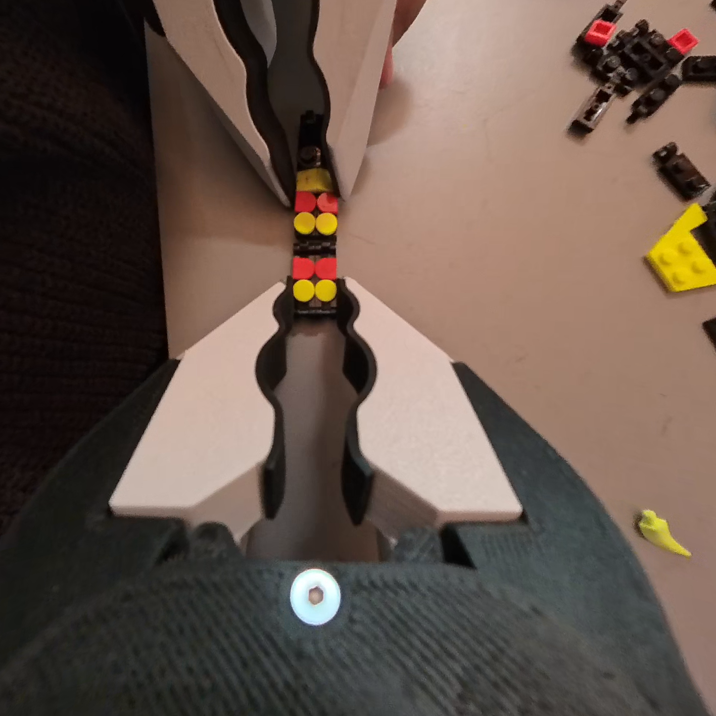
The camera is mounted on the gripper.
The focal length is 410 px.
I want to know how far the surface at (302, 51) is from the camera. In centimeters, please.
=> Approx. 15.3 centimeters
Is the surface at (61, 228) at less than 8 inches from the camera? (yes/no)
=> Yes
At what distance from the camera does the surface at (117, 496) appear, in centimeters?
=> Approx. 6.4 centimeters
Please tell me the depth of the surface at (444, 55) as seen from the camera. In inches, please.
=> Approx. 6.1 inches
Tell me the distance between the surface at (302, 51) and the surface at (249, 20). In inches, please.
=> Approx. 1.1 inches
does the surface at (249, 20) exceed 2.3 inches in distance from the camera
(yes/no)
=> Yes
